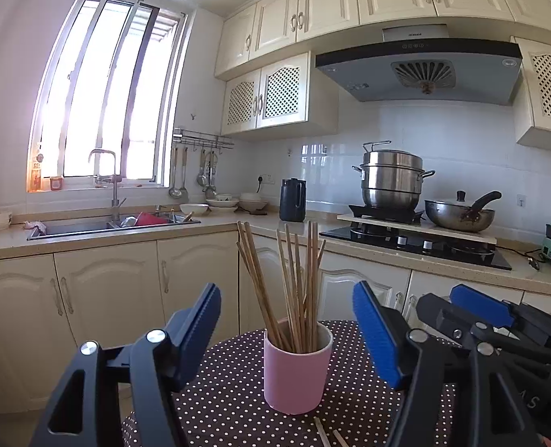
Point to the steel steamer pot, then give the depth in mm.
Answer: 393,178, 908 mm
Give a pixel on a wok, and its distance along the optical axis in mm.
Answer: 459,214, 691 mm
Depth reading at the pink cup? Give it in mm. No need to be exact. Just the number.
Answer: 237
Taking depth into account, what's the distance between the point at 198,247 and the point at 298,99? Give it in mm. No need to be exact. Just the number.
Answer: 924
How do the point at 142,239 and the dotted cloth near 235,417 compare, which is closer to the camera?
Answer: dotted cloth near 235,417
